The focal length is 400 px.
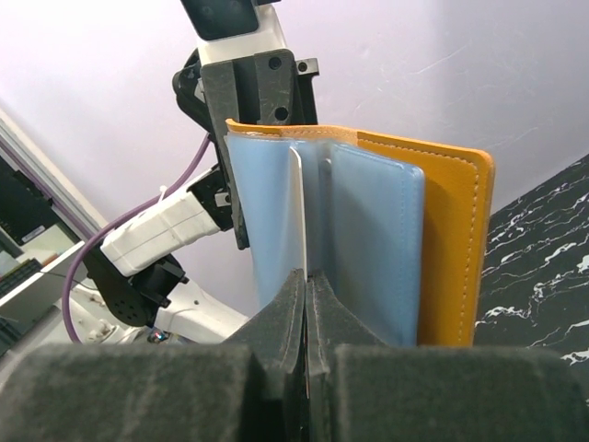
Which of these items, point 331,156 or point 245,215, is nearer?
point 331,156

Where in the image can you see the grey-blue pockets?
[371,239]

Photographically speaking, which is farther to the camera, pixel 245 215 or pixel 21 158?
pixel 21 158

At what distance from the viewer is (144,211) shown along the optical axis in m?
0.462

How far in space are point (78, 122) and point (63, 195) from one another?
5.41 inches

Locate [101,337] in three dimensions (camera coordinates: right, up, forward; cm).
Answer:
(-65.0, -39.4, 136.3)

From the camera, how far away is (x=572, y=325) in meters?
0.496

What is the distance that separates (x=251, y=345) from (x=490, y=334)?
0.584 metres

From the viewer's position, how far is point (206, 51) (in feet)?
0.863

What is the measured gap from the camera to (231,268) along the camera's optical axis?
844mm

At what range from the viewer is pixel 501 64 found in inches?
28.41

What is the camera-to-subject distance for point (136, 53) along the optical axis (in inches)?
27.87

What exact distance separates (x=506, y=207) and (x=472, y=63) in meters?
0.293

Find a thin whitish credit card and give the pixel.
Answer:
[297, 212]

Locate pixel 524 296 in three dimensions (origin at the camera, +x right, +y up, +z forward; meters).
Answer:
(0.347, -0.113, 0.584)

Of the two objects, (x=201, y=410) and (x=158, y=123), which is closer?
(x=201, y=410)

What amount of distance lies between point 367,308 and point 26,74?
81.4 centimetres

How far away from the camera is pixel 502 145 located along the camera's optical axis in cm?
77.1

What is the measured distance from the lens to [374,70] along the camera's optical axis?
0.724m
